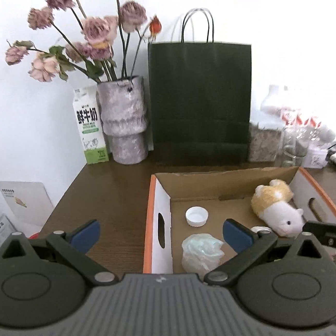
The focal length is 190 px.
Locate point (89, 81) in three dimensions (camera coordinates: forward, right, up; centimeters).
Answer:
(53.9, -24.8, 27.9)

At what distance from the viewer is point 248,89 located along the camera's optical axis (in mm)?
412

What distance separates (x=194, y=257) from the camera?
0.768 ft

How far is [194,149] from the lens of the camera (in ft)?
1.688

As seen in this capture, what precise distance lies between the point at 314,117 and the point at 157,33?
0.544 meters

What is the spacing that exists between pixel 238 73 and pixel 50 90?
60.7 centimetres

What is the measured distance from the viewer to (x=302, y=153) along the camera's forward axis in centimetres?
46.9

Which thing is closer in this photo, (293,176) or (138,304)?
(138,304)

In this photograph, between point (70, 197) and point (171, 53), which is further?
point (70, 197)

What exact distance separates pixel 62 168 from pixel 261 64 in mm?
832

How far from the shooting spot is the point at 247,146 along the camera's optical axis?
492mm

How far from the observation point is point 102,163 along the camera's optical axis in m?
0.569

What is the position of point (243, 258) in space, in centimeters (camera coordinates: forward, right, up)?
(6.8, 3.1, -3.7)

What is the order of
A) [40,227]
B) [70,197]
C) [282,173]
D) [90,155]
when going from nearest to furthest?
[282,173]
[70,197]
[90,155]
[40,227]

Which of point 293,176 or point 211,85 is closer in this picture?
point 293,176

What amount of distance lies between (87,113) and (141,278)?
0.529 meters

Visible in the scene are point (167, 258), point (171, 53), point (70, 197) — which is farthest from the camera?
point (70, 197)

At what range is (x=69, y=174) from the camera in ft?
2.422

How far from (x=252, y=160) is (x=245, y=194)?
0.169 meters

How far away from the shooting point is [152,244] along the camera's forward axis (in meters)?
0.240

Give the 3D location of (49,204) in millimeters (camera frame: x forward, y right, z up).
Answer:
(848, -610, -187)

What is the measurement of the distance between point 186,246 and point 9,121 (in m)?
0.872

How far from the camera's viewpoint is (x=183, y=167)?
1.753ft
